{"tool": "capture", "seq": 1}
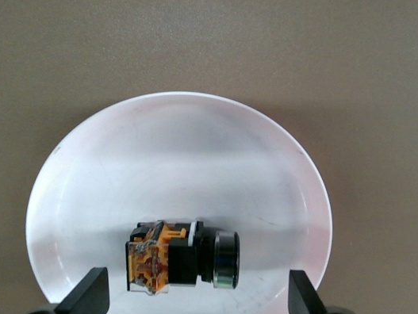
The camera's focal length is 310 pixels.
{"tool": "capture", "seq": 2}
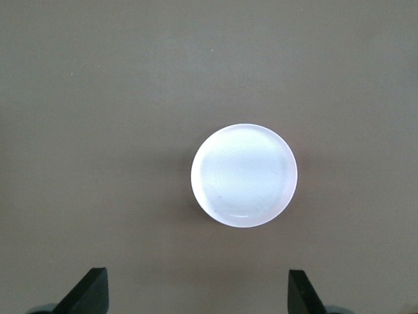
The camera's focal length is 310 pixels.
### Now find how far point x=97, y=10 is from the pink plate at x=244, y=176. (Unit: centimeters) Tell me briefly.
Going straight from the pink plate at x=244, y=176 to point x=97, y=10 covers 37.2 cm.

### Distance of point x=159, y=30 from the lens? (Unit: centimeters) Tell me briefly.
Point x=159, y=30 is at a depth of 51.7 cm.

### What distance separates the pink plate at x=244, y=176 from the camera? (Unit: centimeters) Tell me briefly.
The z-distance from the camera to the pink plate at x=244, y=176 is 54.8 cm.

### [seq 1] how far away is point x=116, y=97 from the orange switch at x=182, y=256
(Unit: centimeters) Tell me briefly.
A straight line from the orange switch at x=182, y=256 to point x=116, y=97 would be 10.1 cm long.

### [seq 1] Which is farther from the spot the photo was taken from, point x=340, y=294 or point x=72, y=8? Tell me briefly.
Of point x=340, y=294 and point x=72, y=8, the one sitting further away is point x=340, y=294.

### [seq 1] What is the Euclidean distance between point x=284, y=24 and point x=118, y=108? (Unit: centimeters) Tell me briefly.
The 3D distance between point x=284, y=24 and point x=118, y=108 comes to 10.6 cm.

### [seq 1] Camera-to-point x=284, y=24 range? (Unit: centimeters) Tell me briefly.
In camera coordinates, point x=284, y=24 has a depth of 17.8 cm.

